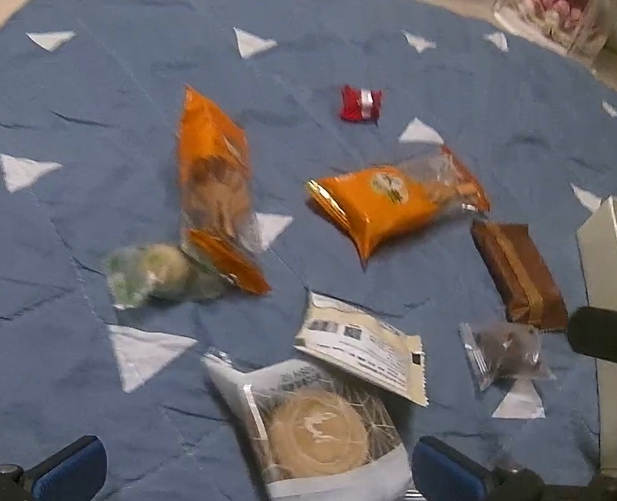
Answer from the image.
[request] Estimate the camera's range to the spot at pixel x=305, y=462.
[reply] about 18 cm
[request] Find a dark sweet and give the pixel.
[reply] x=505, y=354
[request] Is there a brown bar in view?
[reply] yes
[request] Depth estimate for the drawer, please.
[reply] no drawer visible
[request] Where in the image do you see a beige sachet, and how far from the camera (in centimetres)?
[reply] x=362, y=348, 22 cm
[request] What's the straight distance from the red candy at x=360, y=104 over to the spot at pixel x=424, y=470?
[reply] about 30 cm
[request] From the camera's viewpoint, is the spot at pixel x=94, y=445 closer in than the spot at pixel x=292, y=70?
[reply] yes
